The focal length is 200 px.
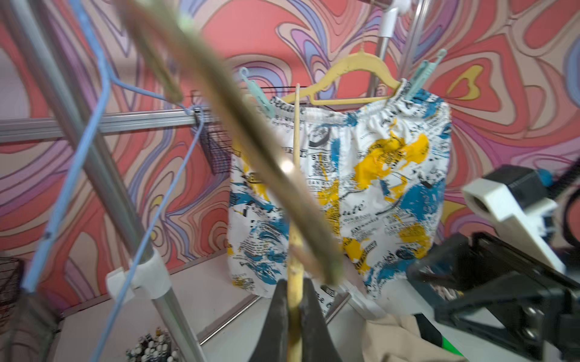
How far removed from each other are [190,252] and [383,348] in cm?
59.6

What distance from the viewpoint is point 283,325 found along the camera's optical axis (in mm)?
67

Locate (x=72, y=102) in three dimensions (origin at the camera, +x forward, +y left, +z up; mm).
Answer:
(128, 138, 45)

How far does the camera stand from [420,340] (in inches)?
16.26

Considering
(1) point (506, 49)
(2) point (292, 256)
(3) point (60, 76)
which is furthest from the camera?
(1) point (506, 49)

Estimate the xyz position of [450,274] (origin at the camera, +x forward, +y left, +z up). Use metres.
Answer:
(0.248, -0.196, -0.110)

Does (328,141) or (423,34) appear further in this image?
(423,34)

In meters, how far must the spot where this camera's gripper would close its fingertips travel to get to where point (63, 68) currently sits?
0.179

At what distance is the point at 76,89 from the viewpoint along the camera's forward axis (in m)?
0.129

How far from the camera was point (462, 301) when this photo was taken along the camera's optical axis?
187mm

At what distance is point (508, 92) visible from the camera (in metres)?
0.560

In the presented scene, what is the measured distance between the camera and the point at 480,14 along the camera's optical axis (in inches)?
22.80

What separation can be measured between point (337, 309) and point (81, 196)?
27.12 inches

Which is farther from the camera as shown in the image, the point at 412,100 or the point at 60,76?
the point at 412,100

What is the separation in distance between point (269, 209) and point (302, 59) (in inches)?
17.76

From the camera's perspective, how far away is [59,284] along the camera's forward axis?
0.513m

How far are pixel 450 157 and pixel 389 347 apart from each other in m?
0.614

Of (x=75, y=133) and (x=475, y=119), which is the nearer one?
(x=75, y=133)

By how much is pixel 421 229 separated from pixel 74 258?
33.73 inches

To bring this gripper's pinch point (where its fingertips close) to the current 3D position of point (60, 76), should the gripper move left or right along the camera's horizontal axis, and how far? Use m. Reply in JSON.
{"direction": "left", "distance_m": 0.138}

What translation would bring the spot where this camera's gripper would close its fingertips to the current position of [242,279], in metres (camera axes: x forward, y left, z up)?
(0.379, 0.115, -0.172)

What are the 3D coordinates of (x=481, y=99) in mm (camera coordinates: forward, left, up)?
(612, -574, 223)

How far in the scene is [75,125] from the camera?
0.132m

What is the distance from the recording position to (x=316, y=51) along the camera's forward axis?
0.612m

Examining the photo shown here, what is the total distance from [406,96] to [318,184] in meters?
0.205

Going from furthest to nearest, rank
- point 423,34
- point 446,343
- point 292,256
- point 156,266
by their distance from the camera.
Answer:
point 423,34 > point 446,343 > point 156,266 > point 292,256

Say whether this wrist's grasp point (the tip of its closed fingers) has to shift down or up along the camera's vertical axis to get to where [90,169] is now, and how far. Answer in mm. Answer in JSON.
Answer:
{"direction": "up", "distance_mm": 57}
